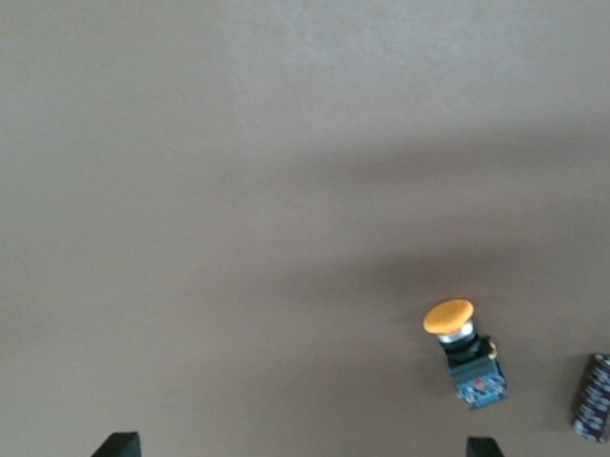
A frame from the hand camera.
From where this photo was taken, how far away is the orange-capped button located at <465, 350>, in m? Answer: Around 0.398 metres.
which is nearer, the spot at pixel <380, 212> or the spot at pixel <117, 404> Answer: The spot at pixel <380, 212>, by the look of it.
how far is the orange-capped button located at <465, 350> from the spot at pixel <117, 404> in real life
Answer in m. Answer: roughly 0.313 metres
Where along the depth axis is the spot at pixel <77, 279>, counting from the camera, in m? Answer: Close to 0.477 metres.
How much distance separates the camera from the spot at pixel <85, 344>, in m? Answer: The camera is 0.493 metres from the spot at pixel <85, 344>.
